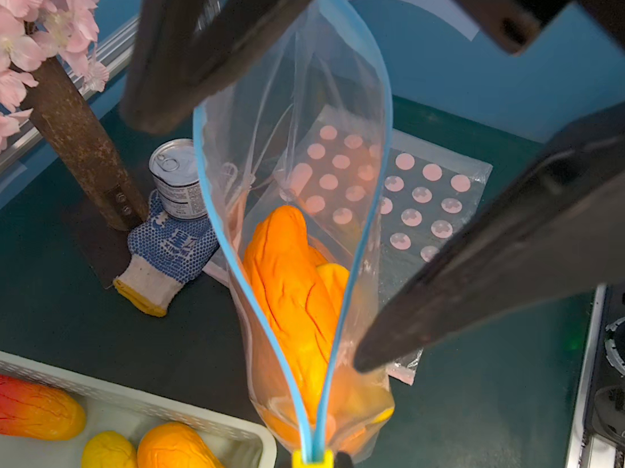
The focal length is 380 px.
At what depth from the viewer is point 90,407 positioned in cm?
37.0

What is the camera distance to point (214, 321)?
418 millimetres

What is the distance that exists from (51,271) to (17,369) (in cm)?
14.6

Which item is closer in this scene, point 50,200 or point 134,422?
point 134,422

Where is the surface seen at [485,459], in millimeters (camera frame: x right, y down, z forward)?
(164, 201, 358)

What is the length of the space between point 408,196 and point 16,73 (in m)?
0.415

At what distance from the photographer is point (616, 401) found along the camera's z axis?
371 mm

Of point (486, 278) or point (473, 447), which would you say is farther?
point (473, 447)

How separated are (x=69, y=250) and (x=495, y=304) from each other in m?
0.510

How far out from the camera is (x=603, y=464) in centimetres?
35.7

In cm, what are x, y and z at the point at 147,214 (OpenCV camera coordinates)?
(-20.1, -2.1, 46.6)

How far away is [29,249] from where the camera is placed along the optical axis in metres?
0.464

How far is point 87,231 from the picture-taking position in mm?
470

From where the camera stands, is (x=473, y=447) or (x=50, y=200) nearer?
(x=473, y=447)

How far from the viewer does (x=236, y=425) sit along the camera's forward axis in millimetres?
304

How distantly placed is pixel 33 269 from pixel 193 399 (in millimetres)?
250

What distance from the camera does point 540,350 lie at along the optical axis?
1.348 ft

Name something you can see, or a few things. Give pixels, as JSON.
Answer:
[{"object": "mango", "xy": [289, 290]}]
